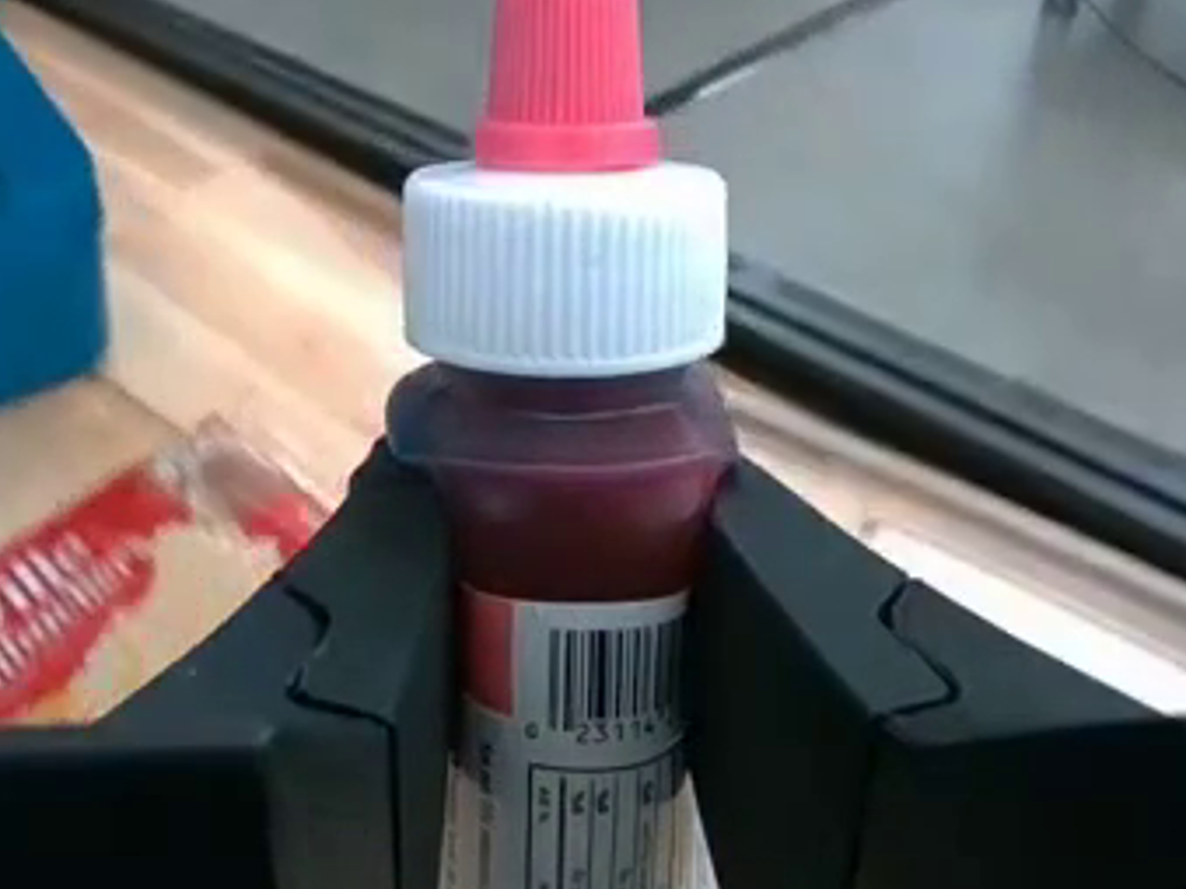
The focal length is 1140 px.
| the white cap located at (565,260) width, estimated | 1.5 cm |
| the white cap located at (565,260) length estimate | 2.5 cm |
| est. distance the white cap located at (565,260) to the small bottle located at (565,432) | 1.3 cm |
